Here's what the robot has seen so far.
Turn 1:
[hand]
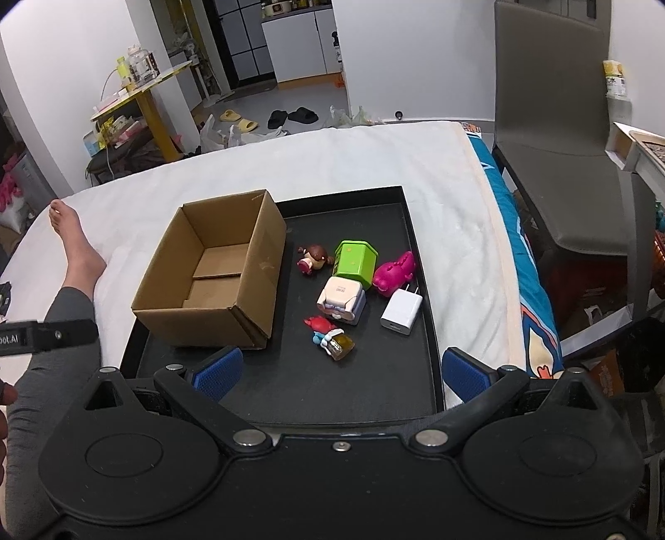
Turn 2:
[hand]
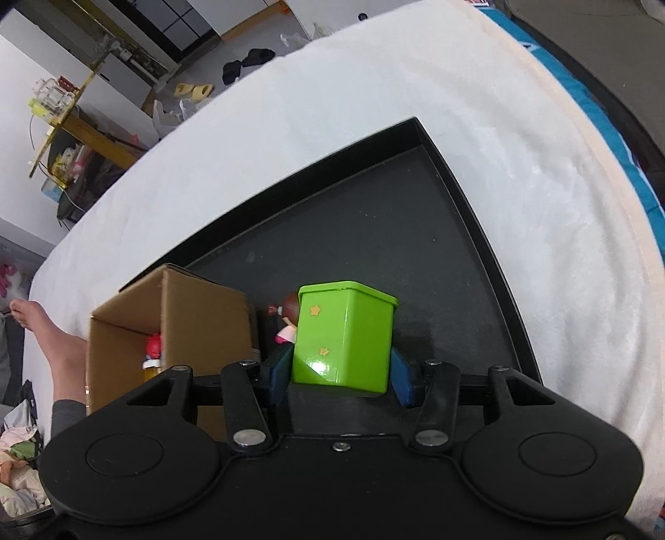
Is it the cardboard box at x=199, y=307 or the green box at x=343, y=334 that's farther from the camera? cardboard box
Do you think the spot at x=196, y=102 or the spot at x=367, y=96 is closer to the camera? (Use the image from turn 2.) spot at x=367, y=96
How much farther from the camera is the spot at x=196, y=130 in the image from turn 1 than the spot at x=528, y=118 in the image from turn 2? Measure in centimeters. 152.2
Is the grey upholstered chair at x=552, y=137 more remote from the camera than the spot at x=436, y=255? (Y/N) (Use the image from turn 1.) Y.
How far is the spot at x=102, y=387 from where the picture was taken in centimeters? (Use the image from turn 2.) 20.3
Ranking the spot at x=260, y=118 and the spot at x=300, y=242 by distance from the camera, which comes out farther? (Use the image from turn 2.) spot at x=260, y=118
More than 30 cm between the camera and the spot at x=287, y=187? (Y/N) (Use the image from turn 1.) Y.
